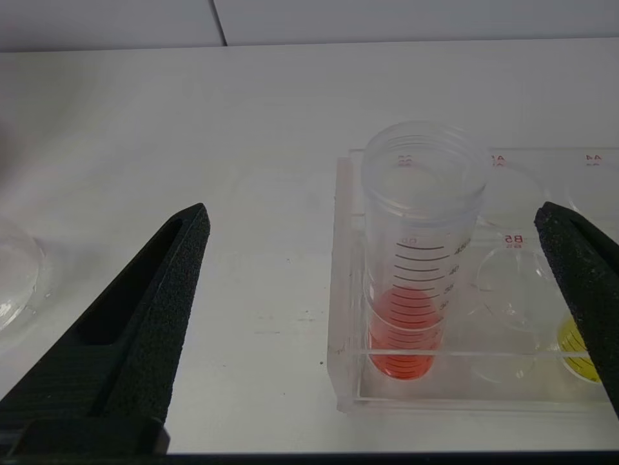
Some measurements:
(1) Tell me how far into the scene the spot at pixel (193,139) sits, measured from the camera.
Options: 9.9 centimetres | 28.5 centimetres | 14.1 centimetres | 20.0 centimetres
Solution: 28.5 centimetres
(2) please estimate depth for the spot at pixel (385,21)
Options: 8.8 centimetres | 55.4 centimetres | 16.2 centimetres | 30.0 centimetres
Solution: 30.0 centimetres
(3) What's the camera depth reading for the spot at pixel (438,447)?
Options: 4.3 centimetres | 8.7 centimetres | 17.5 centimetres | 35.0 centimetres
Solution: 17.5 centimetres
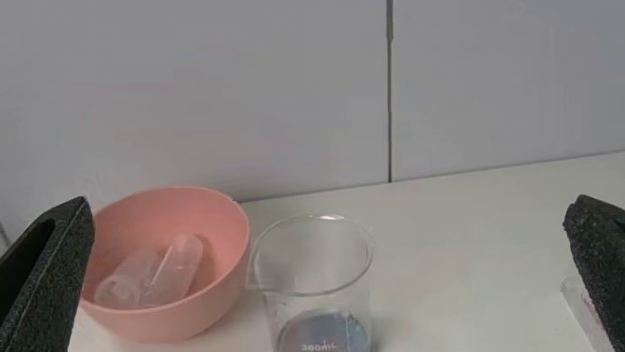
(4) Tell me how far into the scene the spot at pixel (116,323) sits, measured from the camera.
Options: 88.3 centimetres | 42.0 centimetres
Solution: 42.0 centimetres
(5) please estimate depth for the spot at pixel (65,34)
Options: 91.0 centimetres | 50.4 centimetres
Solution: 50.4 centimetres
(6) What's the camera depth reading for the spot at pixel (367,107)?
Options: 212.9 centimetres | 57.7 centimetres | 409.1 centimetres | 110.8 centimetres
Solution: 57.7 centimetres
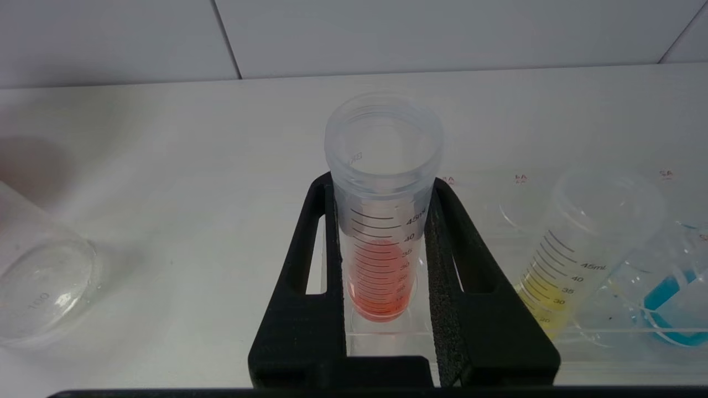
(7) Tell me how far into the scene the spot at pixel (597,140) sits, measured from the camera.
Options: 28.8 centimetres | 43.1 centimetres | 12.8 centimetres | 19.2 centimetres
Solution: 28.8 centimetres
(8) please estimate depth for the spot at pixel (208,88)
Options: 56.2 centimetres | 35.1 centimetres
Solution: 35.1 centimetres
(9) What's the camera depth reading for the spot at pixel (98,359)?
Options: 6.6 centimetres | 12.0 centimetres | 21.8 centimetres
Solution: 21.8 centimetres
